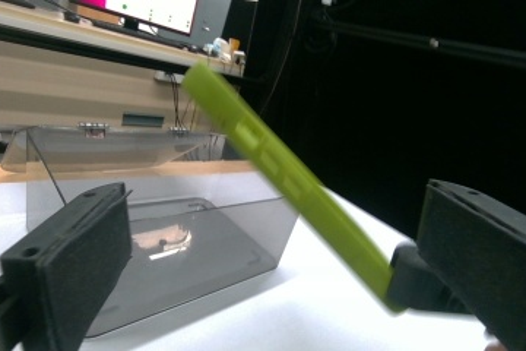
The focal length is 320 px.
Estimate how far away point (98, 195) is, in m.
0.083
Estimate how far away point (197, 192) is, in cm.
46.4
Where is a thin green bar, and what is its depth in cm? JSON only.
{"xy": [254, 141], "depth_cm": 12.5}
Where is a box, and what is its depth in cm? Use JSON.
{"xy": [212, 218], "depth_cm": 24.0}
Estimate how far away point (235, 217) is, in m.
0.259
